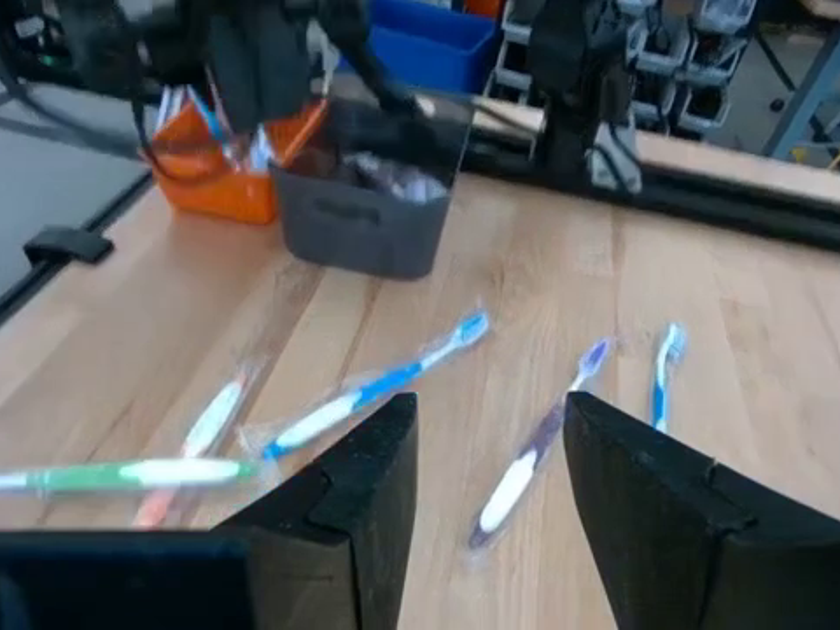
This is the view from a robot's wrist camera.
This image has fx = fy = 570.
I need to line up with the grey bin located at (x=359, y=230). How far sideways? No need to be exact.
69 millimetres to the left, approximately.

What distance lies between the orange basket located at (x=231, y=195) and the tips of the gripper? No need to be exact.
411 millimetres.

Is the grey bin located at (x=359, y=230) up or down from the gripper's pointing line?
In the gripper's frame, the vertical direction toward the grey bin located at (x=359, y=230) is down.

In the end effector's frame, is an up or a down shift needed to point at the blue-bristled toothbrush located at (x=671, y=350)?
For pointing at the blue-bristled toothbrush located at (x=671, y=350), the required vertical shift in the gripper's frame is down.

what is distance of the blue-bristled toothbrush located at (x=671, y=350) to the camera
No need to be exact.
The camera is 430 millimetres from the blue-bristled toothbrush located at (x=671, y=350).

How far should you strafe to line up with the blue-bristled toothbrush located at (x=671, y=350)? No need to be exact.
Just about 167 millimetres to the right.

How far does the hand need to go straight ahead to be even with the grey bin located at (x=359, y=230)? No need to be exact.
Approx. 323 millimetres.

